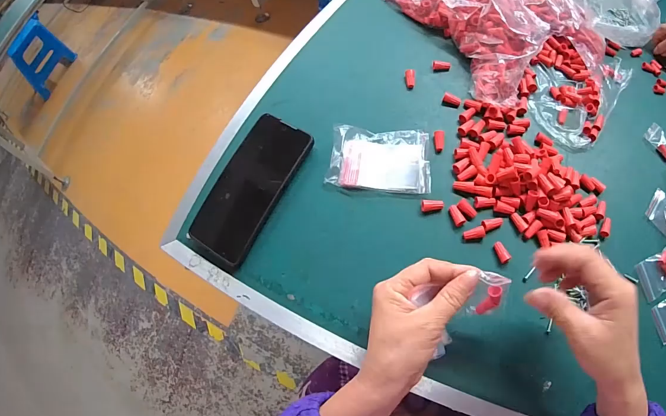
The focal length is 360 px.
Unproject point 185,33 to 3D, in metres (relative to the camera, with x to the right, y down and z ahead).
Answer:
(-0.891, -0.962, 1.766)

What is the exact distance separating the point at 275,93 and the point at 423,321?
33.5 cm

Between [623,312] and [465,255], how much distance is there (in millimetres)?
177

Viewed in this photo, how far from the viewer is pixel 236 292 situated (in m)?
0.38

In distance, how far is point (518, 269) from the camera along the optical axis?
332 mm

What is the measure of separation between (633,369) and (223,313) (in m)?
1.27

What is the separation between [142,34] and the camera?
190.8 cm

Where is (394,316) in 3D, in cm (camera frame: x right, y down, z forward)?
(4.3, 8.0, 25.8)

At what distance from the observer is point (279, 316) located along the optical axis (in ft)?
1.19

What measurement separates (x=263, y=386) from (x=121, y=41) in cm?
229.8

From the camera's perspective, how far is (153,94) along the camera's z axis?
5.518 feet

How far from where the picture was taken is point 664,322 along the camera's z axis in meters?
0.27

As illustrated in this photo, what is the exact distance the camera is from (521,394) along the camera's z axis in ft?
0.96

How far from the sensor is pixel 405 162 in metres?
0.38

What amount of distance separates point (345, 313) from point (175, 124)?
5.044ft

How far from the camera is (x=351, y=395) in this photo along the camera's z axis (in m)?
0.26

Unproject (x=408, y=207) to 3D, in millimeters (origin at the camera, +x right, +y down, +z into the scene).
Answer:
(79, 0, 375)
